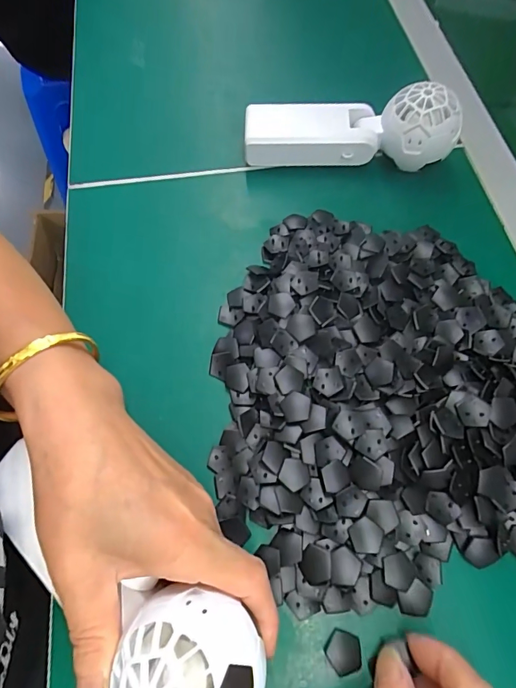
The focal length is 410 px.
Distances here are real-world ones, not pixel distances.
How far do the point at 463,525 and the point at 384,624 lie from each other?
0.069m

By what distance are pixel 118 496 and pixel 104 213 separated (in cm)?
25.8

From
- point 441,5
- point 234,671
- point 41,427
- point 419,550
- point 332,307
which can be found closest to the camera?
point 234,671

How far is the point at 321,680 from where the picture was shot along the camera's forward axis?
8.33 inches

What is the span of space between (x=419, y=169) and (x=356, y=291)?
0.137 metres

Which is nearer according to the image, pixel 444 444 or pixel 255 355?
pixel 444 444

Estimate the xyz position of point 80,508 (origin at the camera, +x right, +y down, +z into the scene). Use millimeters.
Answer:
(-73, 67, 170)

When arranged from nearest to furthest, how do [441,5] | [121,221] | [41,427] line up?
[41,427] → [121,221] → [441,5]

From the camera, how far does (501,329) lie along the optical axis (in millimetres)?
289

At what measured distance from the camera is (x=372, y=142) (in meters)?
0.337

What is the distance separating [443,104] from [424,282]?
0.142 meters

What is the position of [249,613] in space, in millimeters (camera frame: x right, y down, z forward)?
(-4, 119, 183)

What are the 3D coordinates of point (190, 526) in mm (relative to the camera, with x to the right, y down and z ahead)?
(-29, 78, 177)

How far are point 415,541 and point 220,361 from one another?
157mm

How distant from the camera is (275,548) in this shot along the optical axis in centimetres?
23.4

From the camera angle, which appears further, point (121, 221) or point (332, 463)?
point (121, 221)

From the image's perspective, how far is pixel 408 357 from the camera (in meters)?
0.279

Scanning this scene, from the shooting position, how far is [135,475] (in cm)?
18.2

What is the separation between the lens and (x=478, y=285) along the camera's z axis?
0.991ft

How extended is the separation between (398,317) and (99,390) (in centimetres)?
20.2

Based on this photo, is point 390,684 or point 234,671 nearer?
point 234,671

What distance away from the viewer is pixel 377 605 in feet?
0.737

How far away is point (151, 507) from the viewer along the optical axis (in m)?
0.175
